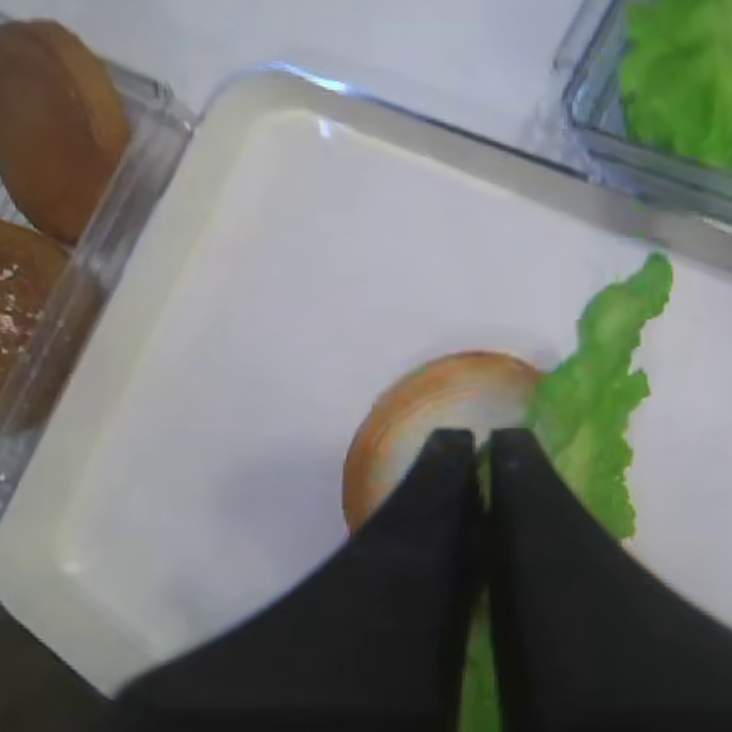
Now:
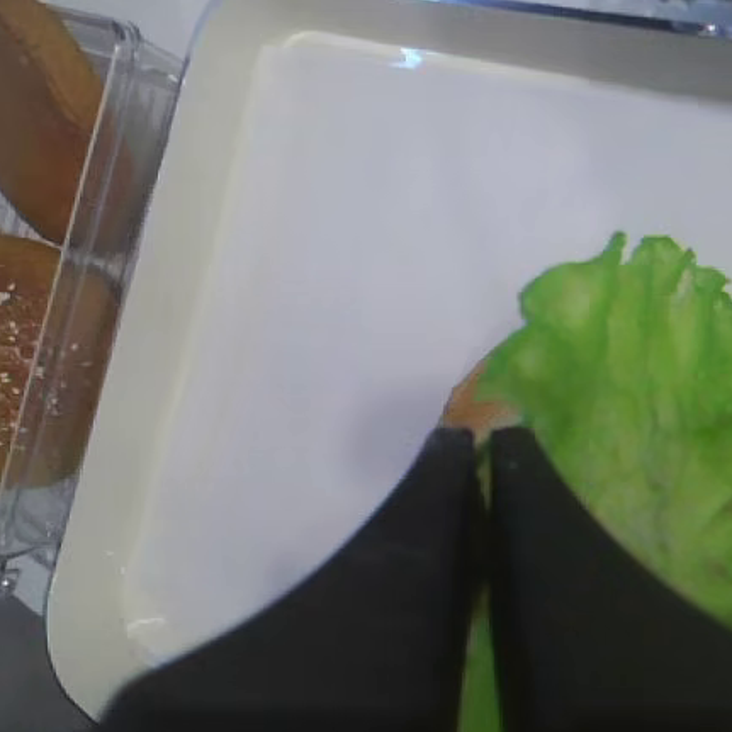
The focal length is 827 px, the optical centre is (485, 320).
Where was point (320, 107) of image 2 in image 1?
[301, 170]
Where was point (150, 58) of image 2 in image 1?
[172, 109]
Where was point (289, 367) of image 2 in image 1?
[242, 366]
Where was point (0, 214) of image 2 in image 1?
out of view
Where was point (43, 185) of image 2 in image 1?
[54, 189]
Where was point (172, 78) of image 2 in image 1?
[186, 126]
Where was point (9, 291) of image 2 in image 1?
[13, 270]
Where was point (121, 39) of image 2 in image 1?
[157, 96]
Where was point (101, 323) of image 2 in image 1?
[89, 308]
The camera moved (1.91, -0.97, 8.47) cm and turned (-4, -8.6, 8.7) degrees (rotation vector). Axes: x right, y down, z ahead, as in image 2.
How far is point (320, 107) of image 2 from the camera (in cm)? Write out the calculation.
Match in image 1: (301, 170)
Lens distortion: small
Without the rotation = (301, 170) rotated by (4, 8.6, -8.7) degrees = (401, 134)
Parallax in x = 401 - 320 = 81 px
Pixels from centre = 401 - 485 = -84 px
Depth = (focal length * move right - pixels from centre * move ahead) / parallax = (827 * 1.91 - (-84) * 8.47) / 81 = (1579.57 - (-711.48)) / 81 = 2291.05 / 81 = 28.3 cm
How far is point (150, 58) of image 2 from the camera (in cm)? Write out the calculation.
Match in image 1: (172, 109)
Lens distortion: small
Without the rotation = (172, 109) rotated by (4, 8.6, -8.7) degrees = (271, 97)
Parallax in x = 271 - 150 = 121 px
Pixels from centre = 271 - 485 = -214 px
Depth = (focal length * move right - pixels from centre * move ahead) / parallax = (827 * 1.91 - (-214) * 8.47) / 121 = (1579.57 - (-1812.58)) / 121 = 3392.15 / 121 = 28.0 cm
